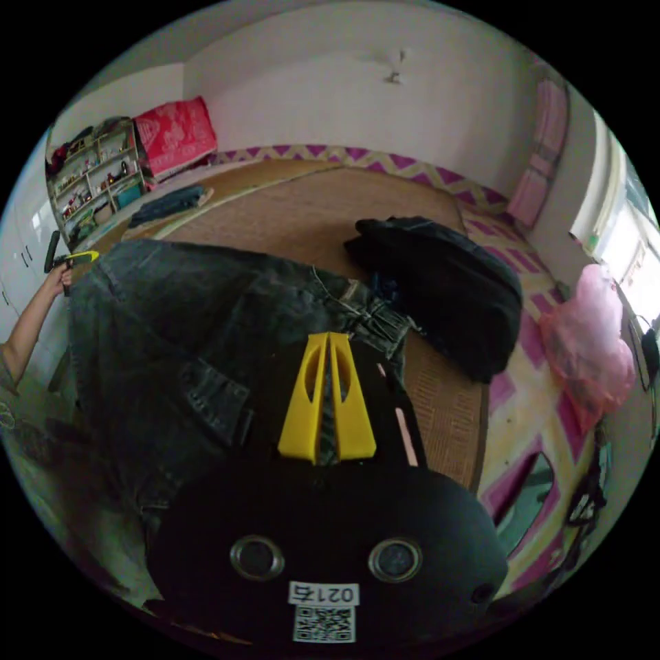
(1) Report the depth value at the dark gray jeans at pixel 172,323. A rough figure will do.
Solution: 24cm.
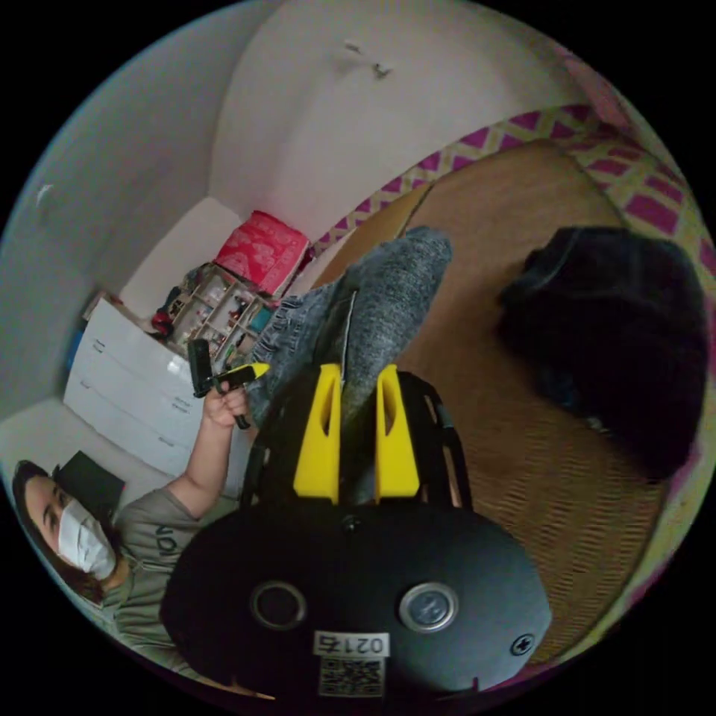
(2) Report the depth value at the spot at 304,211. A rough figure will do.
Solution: 192cm.
